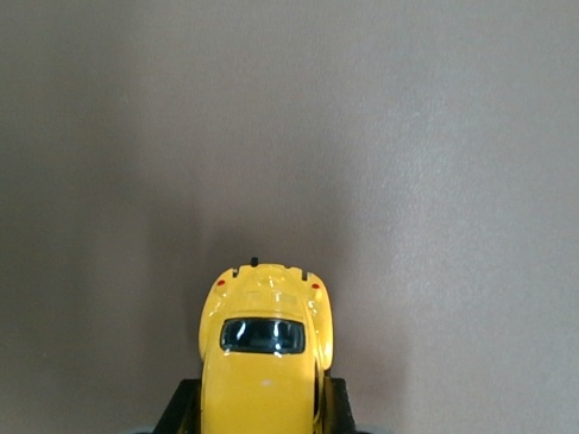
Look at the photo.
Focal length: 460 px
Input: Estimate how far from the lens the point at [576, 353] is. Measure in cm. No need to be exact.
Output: 16
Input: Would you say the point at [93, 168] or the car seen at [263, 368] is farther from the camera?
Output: point at [93, 168]
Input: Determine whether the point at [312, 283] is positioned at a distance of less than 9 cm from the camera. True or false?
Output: False.
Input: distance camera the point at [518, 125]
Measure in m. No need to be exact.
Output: 0.17
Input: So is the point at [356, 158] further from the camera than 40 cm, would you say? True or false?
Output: False.
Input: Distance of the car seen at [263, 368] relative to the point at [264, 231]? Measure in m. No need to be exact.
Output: 0.05
